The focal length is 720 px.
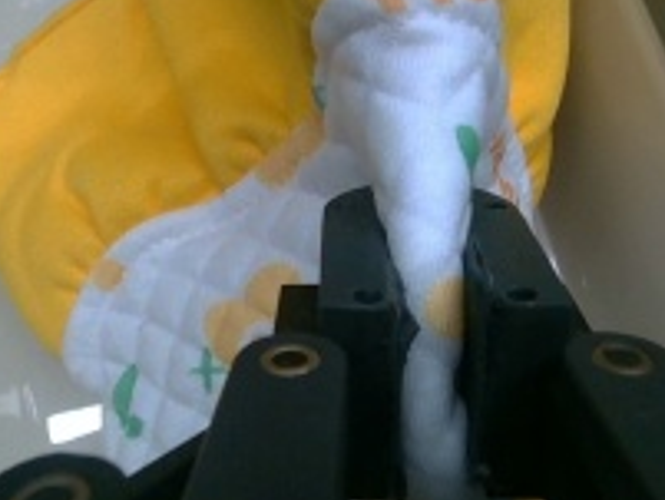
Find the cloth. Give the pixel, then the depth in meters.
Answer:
[431, 140], 0.086 meters

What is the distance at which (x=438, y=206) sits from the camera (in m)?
0.086

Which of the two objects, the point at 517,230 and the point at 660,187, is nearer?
the point at 517,230

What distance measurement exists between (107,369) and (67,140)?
0.189ft

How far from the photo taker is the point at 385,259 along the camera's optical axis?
0.084 metres

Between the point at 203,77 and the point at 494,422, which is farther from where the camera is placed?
the point at 203,77

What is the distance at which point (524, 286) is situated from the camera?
7.9 cm

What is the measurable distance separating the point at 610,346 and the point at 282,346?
0.034m

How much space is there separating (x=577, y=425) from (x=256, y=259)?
0.067 meters

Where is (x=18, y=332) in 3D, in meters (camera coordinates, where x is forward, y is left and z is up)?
(0.194, 0.084, -0.022)

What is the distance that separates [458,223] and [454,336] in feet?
0.044

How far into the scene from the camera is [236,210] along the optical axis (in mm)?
138

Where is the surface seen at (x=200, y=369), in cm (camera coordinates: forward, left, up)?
(13.2, 2.4, -2.1)

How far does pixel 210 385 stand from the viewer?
0.428 feet

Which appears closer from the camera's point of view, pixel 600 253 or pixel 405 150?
pixel 405 150

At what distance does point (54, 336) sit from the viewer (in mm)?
167

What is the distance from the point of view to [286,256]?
0.382 ft

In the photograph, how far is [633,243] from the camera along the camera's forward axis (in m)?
0.155
